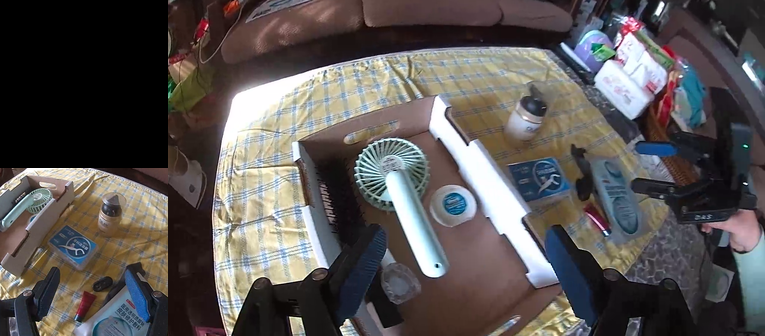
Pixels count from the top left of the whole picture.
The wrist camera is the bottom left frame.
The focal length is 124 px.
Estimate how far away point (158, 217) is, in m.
0.332
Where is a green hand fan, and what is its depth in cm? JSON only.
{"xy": [25, 205], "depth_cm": 26.3}
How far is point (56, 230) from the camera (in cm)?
27.7
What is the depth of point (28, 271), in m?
0.220
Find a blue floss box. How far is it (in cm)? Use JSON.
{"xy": [73, 246], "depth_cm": 23.0}
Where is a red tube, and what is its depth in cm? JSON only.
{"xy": [85, 305], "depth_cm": 19.1}
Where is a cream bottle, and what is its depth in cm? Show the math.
Location: (111, 217)
Edge pixels: (99, 210), (121, 216)
Size in pixels = sqrt((121 - 99)**2 + (216 - 210)**2) = 23 px
Real size ~ 4.5 cm
Depth = focal length * real size / size in pixels = 124 * 4.5 / 23 = 24.3 cm
